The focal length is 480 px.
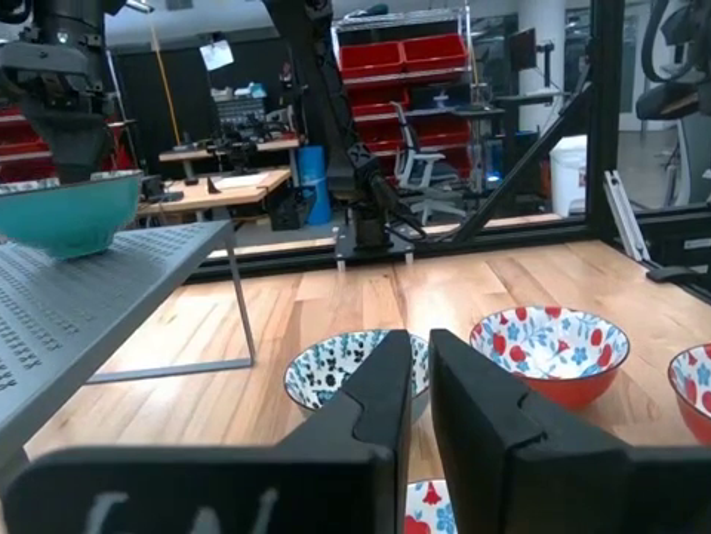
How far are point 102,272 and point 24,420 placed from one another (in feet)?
0.591

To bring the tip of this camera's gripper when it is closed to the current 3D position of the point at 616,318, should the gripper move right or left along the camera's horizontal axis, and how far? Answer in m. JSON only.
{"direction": "right", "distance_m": 0.267}

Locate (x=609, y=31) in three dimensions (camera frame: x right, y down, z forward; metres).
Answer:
(0.351, -0.325, 0.644)

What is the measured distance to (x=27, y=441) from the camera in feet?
0.597

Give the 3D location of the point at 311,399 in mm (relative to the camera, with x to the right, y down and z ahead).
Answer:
(-33, 101, 366)

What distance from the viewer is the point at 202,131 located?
194.69 inches

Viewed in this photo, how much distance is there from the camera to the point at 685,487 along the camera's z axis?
33mm

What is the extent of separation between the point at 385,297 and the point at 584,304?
24.4 centimetres

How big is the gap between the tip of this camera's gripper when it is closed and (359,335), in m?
0.308

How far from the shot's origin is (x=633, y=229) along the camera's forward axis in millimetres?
657

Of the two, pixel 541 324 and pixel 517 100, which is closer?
pixel 541 324

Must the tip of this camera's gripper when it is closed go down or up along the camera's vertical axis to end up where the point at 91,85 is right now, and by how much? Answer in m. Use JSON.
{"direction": "up", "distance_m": 0.174}

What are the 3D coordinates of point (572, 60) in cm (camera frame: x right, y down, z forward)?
(180.5, -171.8, 389.5)

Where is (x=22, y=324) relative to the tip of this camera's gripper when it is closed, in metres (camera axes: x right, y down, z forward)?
(-0.197, 0.011, 0.159)

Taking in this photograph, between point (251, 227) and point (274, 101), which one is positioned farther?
point (274, 101)

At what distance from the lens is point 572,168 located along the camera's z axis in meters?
3.619

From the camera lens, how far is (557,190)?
3.699 meters

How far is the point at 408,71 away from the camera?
4.501m

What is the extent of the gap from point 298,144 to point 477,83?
67.25 inches

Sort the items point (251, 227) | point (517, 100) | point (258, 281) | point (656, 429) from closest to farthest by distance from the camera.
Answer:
1. point (656, 429)
2. point (258, 281)
3. point (251, 227)
4. point (517, 100)

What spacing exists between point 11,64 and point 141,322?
0.745ft

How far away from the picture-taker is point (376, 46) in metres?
4.499

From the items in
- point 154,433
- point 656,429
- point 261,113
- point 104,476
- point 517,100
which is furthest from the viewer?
point 261,113

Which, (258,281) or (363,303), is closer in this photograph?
(363,303)

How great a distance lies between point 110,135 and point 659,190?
385.5cm

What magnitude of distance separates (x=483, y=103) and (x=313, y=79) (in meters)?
3.815

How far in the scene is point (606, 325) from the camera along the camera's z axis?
1.262 feet
